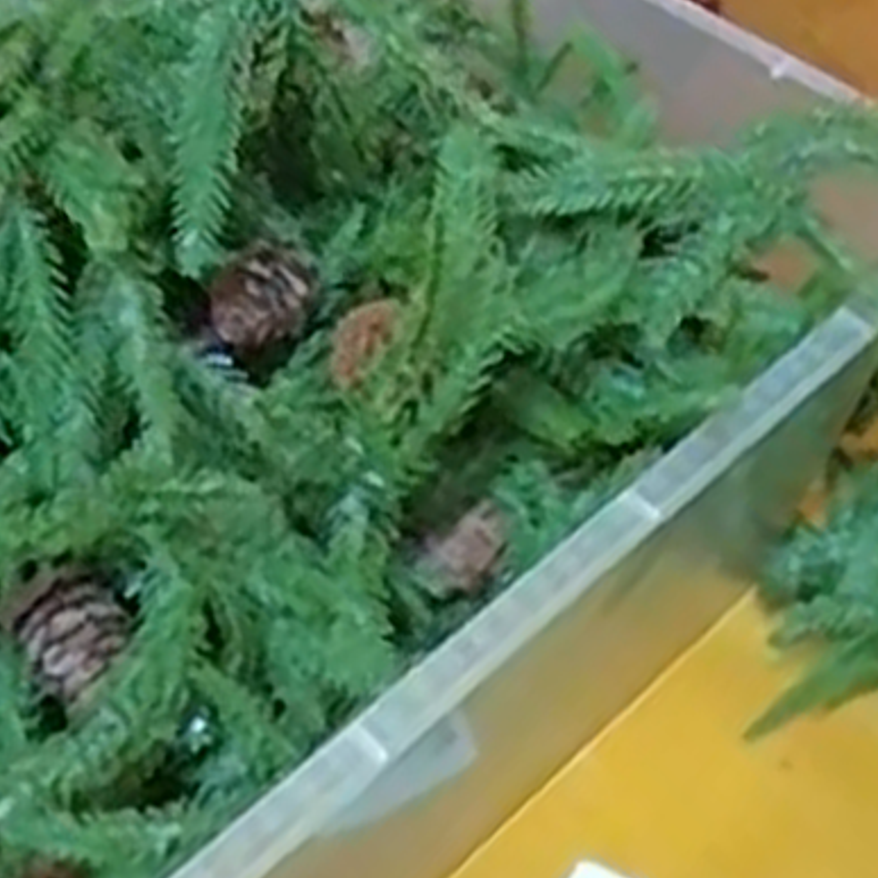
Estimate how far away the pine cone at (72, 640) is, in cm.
37.6
